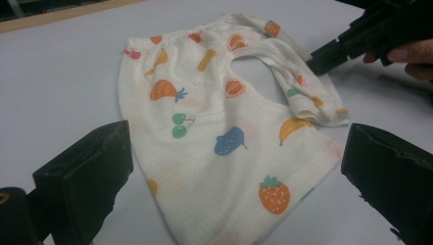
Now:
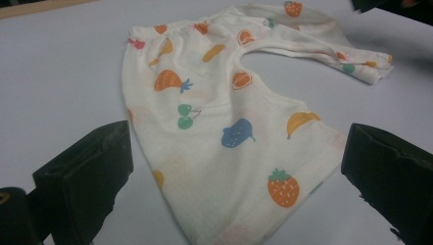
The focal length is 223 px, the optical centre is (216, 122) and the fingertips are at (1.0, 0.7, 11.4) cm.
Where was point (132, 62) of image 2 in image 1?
[128, 72]
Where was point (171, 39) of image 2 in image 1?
[166, 49]
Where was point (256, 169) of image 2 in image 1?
[248, 177]
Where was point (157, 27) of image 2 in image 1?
[153, 37]
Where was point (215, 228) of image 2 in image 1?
[207, 235]
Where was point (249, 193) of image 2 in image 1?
[240, 200]
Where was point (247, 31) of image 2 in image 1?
[238, 37]
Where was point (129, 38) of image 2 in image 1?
[125, 49]
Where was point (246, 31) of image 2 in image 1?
[237, 37]
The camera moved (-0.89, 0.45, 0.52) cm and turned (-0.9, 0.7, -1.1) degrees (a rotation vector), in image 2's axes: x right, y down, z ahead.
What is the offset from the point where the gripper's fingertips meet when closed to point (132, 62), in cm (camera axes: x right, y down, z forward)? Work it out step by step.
Match in image 1: (128, 72)
Lens distortion: small
Without the rotation = (128, 72) rotated by (0.9, -0.7, 1.1) degrees = (126, 66)
Shift in x = 126 - 132 = -6 px, too small to triangulate
Depth by eye ≈ 25.1 cm
Right of the camera ≈ -9.5 cm
Down from the camera ≈ -6.9 cm
Offset = (right, down, depth) - fingertips = (-9.5, -6.9, 25.1) - (1.0, 0.7, 11.4) = (-10.5, -7.6, 13.7) cm
If I closed now, would that point be between the fingertips? no
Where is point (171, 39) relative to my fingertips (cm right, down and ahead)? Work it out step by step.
Match in image 1: (166, 49)
Lens distortion: small
Without the rotation = (166, 49) rotated by (0.9, -0.7, 1.1) degrees = (164, 44)
Shift in x = 164 - 171 = -7 px, too small to triangulate
Depth by eye ≈ 28.2 cm
Right of the camera ≈ -5.8 cm
Down from the camera ≈ -10.6 cm
Offset = (right, down, depth) - fingertips = (-5.8, -10.6, 28.2) - (1.0, 0.7, 11.4) = (-6.8, -11.3, 16.8) cm
If I closed now, would that point be between the fingertips? no
